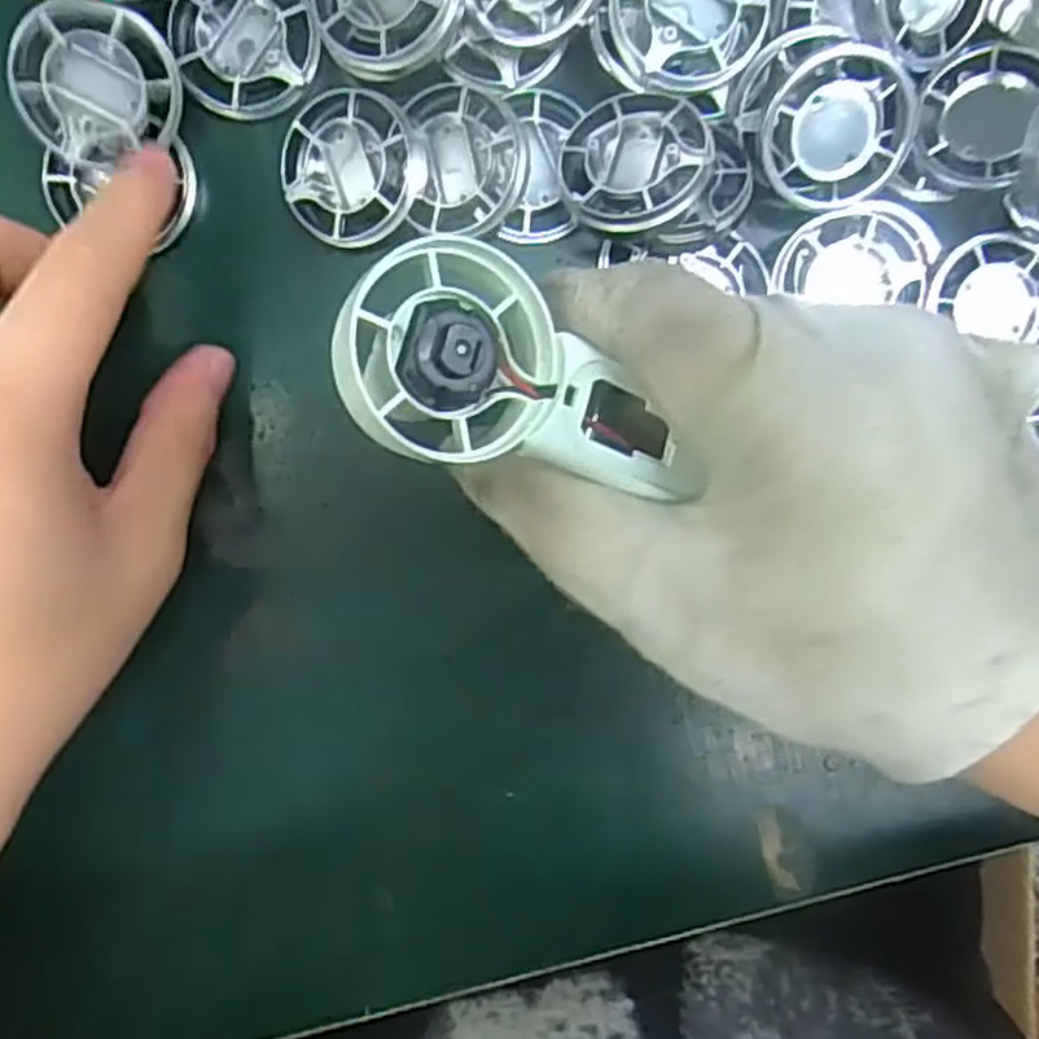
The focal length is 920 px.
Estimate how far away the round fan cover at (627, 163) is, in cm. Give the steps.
Edges: (558, 164), (713, 163)
Actual size ≈ 3.9 cm
Apparent size = √((713 − 558)² + (164 − 163)²) = 155 px
Distance from the camera = focal length × actual size ÷ apparent size = 920 × 3.9 ÷ 155 = 23.1 cm
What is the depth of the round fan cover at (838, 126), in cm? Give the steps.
Edges: (838, 43), (838, 208)
Actual size ≈ 4.2 cm
Apparent size = 208 − 43 = 165 px
Distance from the camera = focal length × actual size ÷ apparent size = 920 × 4.2 ÷ 165 = 23.4 cm
